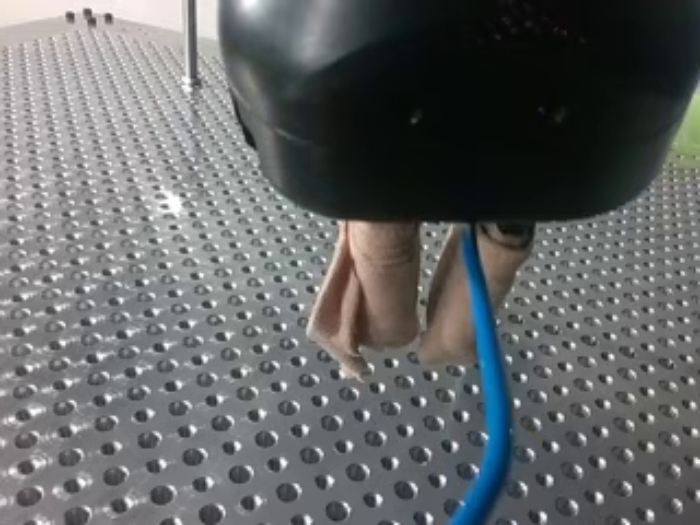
<question>How far is pixel (633, 276) beyond pixel (401, 355) as seen from the camera?</question>
<answer>9.1 cm</answer>
<question>Can you measure pixel (64, 219) to pixel (252, 359)?</question>
<answer>17.0 cm</answer>
<question>Tell me how far into the scene pixel (64, 219) sits, measured from the camera.</question>
<answer>40.6 cm</answer>
